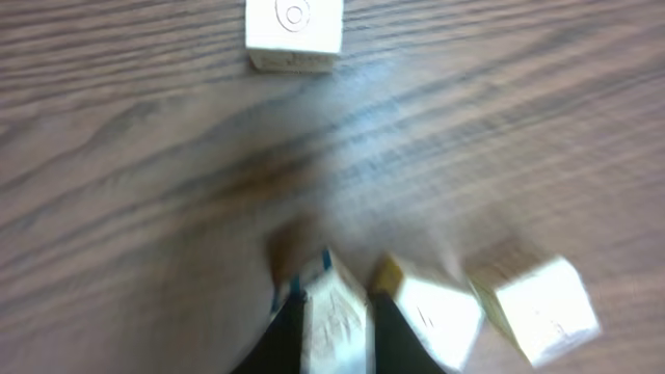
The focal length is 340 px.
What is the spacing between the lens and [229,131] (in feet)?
0.451

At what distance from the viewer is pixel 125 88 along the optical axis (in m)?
0.132

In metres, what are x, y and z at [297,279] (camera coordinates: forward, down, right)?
(0.138, 0.037, -0.015)

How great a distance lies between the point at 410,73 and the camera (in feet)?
0.462

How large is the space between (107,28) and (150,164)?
0.054 metres

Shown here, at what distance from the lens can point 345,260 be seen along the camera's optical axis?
0.484ft

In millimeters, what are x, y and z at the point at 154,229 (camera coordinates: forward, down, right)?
(139, 17, -74)

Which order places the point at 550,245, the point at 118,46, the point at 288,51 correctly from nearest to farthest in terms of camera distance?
the point at 288,51, the point at 118,46, the point at 550,245

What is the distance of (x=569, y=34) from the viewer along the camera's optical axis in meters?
0.144

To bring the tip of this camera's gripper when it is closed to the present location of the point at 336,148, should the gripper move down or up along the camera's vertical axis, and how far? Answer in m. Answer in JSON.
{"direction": "up", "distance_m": 0.050}

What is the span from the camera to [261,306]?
0.482ft

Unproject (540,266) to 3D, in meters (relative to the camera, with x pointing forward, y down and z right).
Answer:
(0.129, 0.030, 0.080)

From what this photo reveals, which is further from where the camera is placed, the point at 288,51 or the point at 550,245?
the point at 550,245

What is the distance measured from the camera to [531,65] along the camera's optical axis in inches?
5.69

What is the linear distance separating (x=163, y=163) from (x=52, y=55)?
5.7cm

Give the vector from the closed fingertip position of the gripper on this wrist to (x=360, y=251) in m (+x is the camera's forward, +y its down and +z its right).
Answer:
(0.053, -0.006, 0.013)

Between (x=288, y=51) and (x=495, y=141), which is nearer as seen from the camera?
(x=288, y=51)

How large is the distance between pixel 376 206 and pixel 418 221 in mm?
20

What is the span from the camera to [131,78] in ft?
0.434

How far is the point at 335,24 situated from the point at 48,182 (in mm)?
128

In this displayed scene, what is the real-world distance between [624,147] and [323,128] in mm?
138

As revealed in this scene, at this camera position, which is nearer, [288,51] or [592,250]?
[288,51]

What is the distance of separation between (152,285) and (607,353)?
0.216 metres

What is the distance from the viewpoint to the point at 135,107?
5.26 inches

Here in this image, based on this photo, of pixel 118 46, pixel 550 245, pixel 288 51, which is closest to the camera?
pixel 288 51

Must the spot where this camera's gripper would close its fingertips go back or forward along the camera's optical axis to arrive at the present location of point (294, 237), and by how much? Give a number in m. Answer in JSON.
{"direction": "forward", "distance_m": 0.049}

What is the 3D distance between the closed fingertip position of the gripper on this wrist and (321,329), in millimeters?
23
